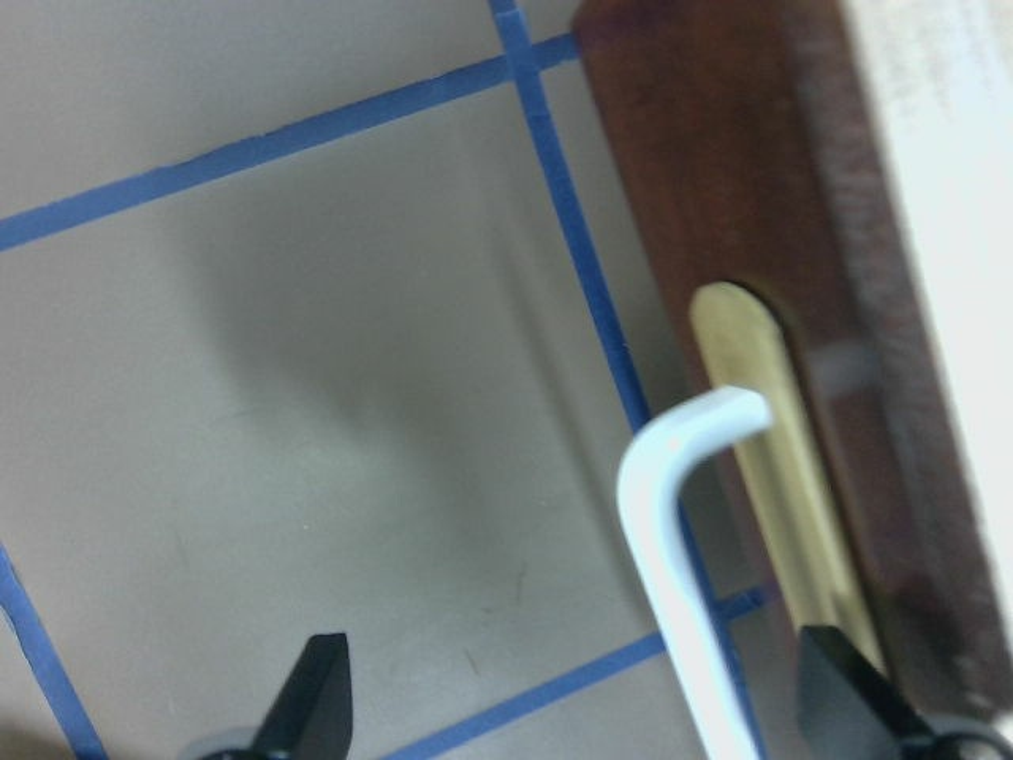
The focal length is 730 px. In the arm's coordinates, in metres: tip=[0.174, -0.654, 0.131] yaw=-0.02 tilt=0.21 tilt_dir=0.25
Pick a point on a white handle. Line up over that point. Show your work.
White handle: pixel (719, 418)
Going straight down, the gripper lands at: (478, 510)
Offset right in the image ≈ 0.027 m
Offset up in the image ≈ 0.051 m
Image right, in the arm's axes = (cos(yaw), sin(yaw)) = (cos(-0.02), sin(-0.02)) = (1.000, -0.020)
Image up, in the arm's axes = (-sin(yaw), cos(yaw)) = (0.020, 1.000)
Move = offset right × image right + offset up × image up = 0.027 × (1.000, -0.020) + 0.051 × (0.020, 1.000) = (0.028, 0.050) m
New position = tip + move = (0.174, -0.654) + (0.028, 0.050) = (0.202, -0.604) m
Distance to move = √(0.028² + 0.050²) = 0.057 m
Lined up before the move (within 0.02 m)? 0.057 ≥ 0.02, so no
